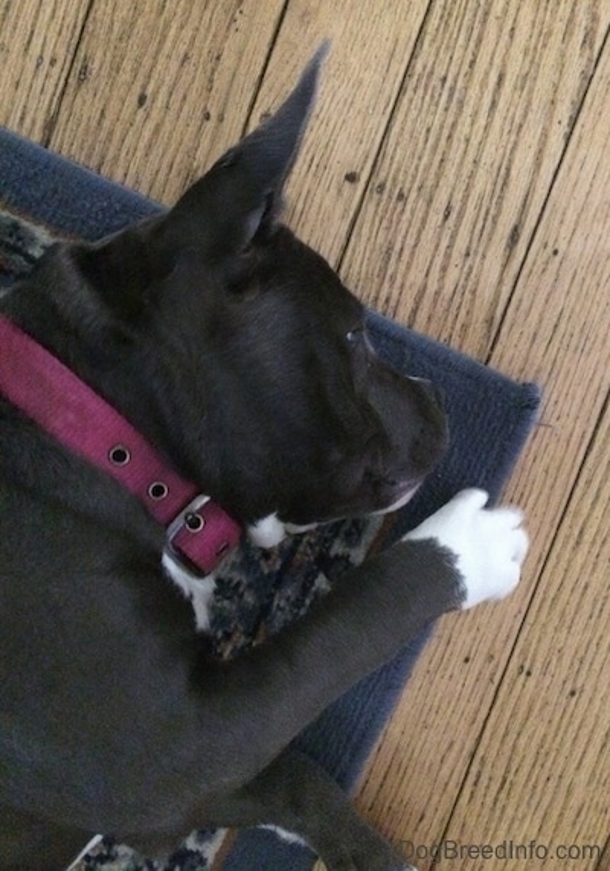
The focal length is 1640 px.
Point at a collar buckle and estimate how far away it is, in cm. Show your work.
Pixel: (191, 527)
Endpoints: (182, 571), (199, 493)
Size in the image = sqrt((199 - 182)^2 + (571 - 493)^2) = 80 px
Real size: about 3.9 cm
Depth = focal length * real size / size in the image = 1640 * 3.9 / 80 = 80.0 cm
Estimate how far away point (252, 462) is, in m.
0.79
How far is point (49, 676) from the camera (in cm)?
76.1
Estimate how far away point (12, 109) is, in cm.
102.0
